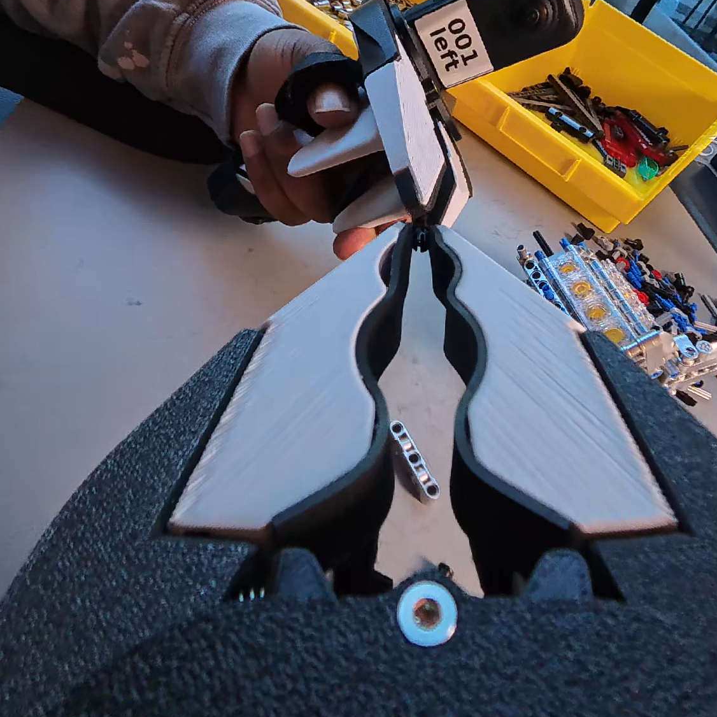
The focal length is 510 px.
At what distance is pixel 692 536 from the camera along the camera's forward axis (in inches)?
2.43

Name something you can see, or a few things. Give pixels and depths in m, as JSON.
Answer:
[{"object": "part-built model", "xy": [603, 303], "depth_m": 0.251}]

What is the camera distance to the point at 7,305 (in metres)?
0.243

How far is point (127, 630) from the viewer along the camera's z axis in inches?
2.49

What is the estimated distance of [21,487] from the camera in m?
0.209

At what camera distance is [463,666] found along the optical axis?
0.172ft

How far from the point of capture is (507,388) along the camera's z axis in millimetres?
83

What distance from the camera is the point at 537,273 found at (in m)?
0.276

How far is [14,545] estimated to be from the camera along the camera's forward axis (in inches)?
7.86

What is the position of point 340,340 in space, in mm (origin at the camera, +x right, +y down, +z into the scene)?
(-2, -5, 95)

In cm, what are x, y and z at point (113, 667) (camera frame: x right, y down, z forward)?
(-2.2, 2.7, 5.7)
